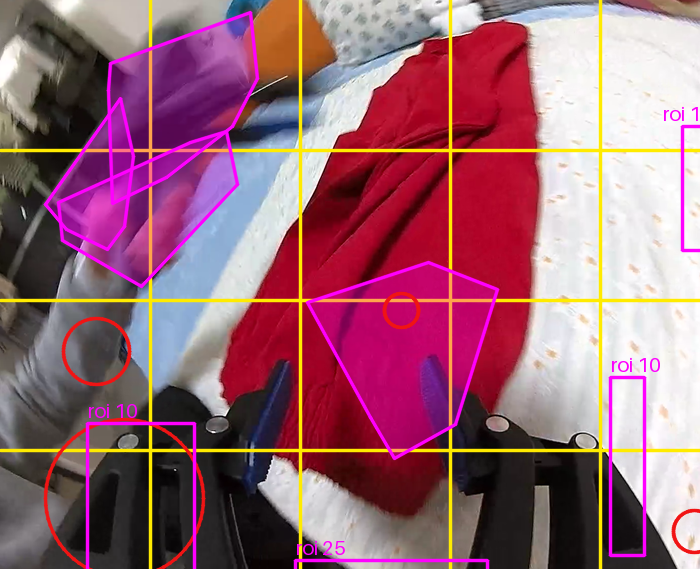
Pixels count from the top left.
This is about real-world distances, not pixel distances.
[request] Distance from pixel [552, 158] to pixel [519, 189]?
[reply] 6.1 centimetres
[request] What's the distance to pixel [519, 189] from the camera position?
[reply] 21.9 centimetres
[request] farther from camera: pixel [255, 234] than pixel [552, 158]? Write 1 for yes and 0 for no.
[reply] 1
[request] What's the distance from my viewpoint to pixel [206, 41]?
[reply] 117.9 centimetres
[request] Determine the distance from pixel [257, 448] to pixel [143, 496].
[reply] 3.6 centimetres
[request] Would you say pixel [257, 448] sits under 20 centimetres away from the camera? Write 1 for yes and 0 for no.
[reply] 1
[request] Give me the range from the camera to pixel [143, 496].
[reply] 4.9 centimetres
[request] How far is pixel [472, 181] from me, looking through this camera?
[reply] 23.7 centimetres
